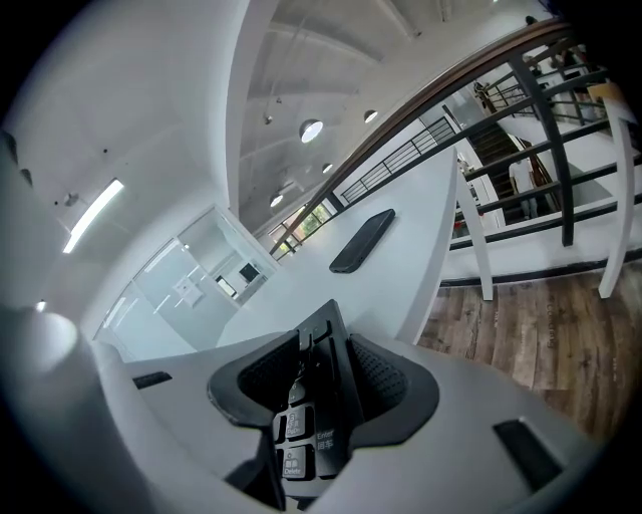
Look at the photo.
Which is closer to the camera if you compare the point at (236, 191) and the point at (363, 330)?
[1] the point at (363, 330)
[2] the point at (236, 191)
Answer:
[1] the point at (363, 330)
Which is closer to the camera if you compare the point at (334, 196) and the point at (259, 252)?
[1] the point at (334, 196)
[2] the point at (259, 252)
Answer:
[1] the point at (334, 196)
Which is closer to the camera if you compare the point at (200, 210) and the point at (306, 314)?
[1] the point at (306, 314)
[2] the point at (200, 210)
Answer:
[1] the point at (306, 314)
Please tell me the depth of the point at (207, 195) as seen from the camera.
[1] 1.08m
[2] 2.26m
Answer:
[2] 2.26m
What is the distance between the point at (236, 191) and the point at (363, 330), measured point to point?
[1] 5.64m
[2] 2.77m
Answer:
[2] 2.77m
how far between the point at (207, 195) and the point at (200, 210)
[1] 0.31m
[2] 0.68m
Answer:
[1] 0.31m
